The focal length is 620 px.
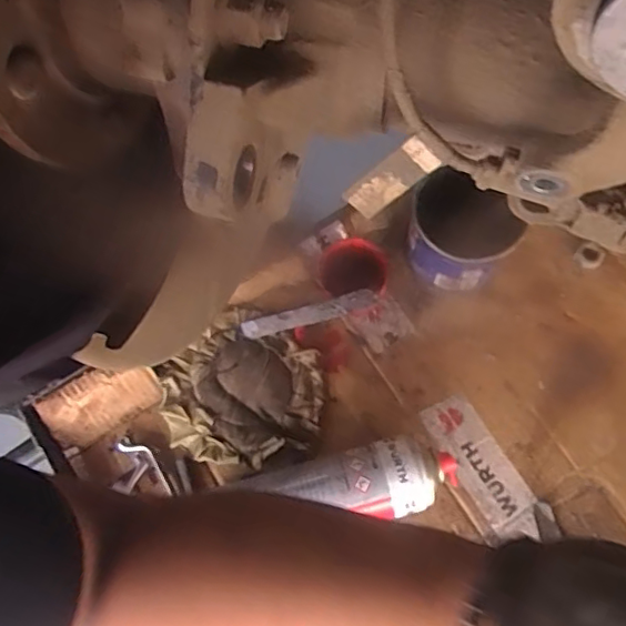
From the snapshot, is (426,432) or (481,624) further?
(426,432)

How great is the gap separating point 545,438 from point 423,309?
0.541 feet

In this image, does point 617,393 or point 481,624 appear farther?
point 617,393

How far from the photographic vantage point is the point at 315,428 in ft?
1.899

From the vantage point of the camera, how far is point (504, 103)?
0.755 feet

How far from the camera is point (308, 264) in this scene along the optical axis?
62.9 cm

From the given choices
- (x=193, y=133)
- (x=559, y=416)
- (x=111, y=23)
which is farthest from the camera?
(x=559, y=416)

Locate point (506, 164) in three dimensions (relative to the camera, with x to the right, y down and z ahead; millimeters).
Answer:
(71, -55, 230)

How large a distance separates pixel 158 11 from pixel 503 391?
1.568 ft

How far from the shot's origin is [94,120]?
0.304 meters

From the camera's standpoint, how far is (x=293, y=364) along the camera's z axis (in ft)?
1.953

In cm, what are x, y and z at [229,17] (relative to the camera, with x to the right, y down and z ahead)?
(-2.7, -9.7, 20.4)

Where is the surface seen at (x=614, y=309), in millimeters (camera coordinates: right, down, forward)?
(294, -4, 609)

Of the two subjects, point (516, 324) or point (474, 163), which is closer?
point (474, 163)

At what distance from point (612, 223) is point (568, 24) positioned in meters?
0.104

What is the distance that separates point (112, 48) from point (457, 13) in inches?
5.42

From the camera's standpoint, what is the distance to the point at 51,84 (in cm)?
26.8

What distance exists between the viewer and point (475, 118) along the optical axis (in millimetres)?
241

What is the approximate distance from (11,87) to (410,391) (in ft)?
1.439

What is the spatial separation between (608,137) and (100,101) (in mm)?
230

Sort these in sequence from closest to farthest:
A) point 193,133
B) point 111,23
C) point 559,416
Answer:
point 193,133
point 111,23
point 559,416

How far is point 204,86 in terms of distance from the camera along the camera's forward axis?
0.206 m

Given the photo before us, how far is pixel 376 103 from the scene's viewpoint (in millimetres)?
245
